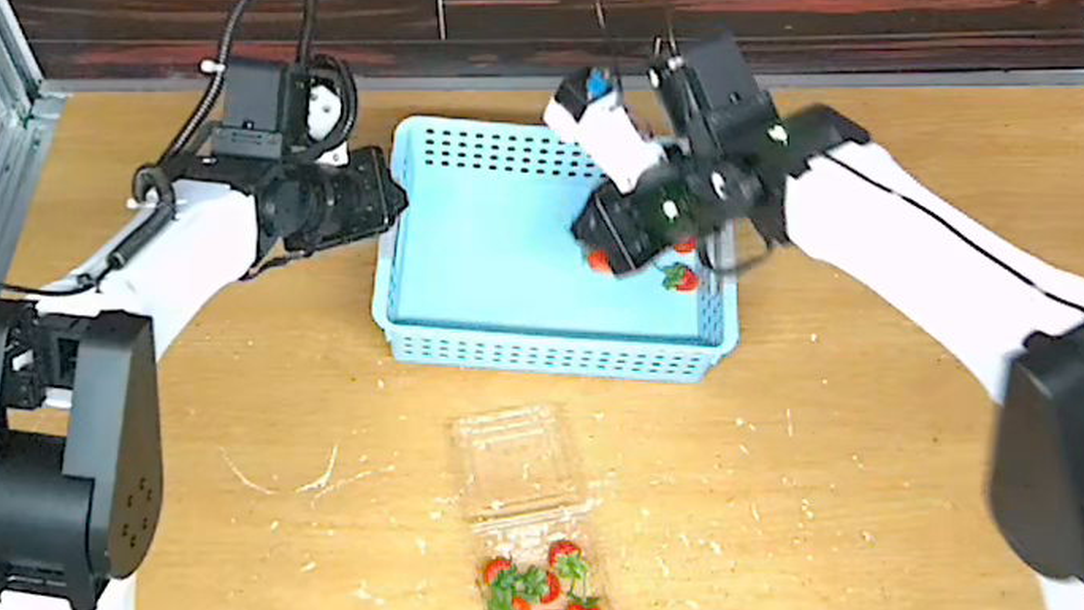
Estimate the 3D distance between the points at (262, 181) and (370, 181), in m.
0.167
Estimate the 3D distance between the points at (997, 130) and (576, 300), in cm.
48.7
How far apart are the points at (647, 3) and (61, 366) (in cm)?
75.3
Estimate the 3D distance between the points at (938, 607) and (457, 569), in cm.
36.6
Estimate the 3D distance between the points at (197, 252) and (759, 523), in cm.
51.3
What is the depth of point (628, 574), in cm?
89.6
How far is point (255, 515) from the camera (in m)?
0.931
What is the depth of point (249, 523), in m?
0.928
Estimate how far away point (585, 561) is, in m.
0.890
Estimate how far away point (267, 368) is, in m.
1.016
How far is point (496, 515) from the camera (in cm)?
91.7
